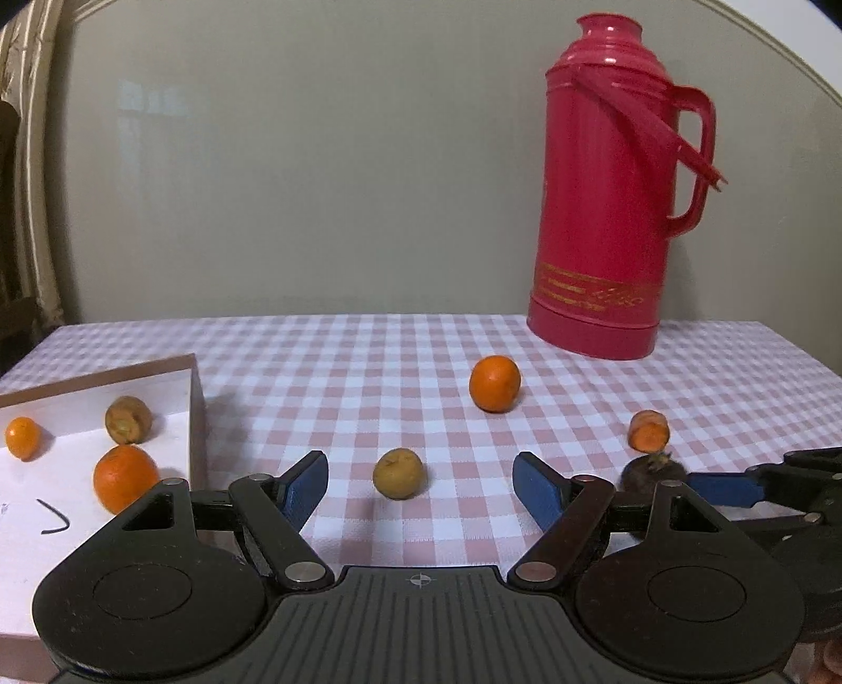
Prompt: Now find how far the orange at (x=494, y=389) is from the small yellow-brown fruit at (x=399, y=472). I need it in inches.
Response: Approx. 3.9 inches

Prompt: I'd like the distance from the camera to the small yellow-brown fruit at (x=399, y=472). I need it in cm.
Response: Approx. 19.2 centimetres

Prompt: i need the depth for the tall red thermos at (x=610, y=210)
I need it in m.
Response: Approx. 0.304 metres

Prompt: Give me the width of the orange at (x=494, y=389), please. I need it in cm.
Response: Approx. 3.6 centimetres

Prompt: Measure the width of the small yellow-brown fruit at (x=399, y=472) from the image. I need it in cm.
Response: Approx. 2.7 centimetres

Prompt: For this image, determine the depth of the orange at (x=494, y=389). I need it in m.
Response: Approx. 0.261 metres

